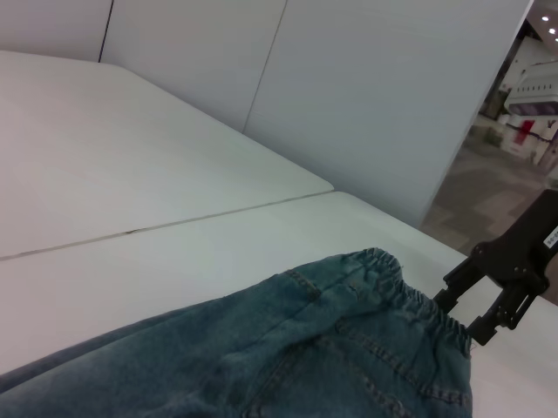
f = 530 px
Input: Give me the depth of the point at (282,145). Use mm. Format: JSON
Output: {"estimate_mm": 973}
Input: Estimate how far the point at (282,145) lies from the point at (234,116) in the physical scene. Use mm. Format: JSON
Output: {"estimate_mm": 120}
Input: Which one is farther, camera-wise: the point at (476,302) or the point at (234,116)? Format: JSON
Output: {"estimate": "point at (234,116)"}
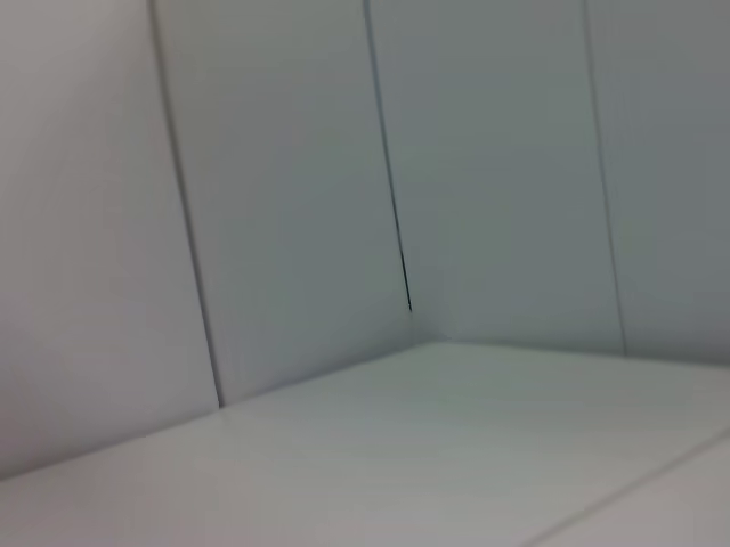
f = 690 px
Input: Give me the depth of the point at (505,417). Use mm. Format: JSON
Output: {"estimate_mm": 702}
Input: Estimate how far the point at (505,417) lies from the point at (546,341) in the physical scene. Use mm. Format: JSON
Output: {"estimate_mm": 289}
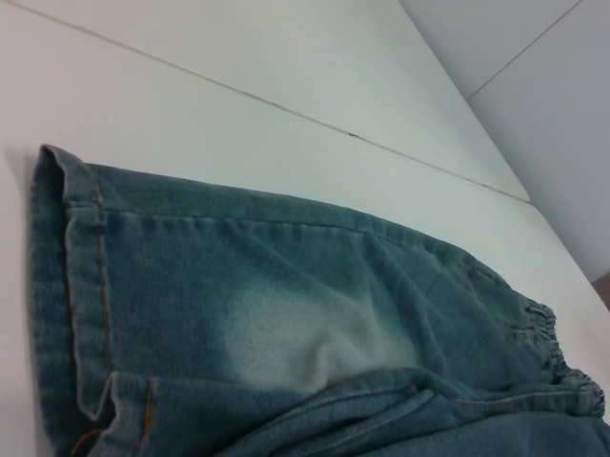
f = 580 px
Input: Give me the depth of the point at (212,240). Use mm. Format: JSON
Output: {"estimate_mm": 333}
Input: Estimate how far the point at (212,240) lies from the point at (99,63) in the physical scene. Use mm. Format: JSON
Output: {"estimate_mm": 140}
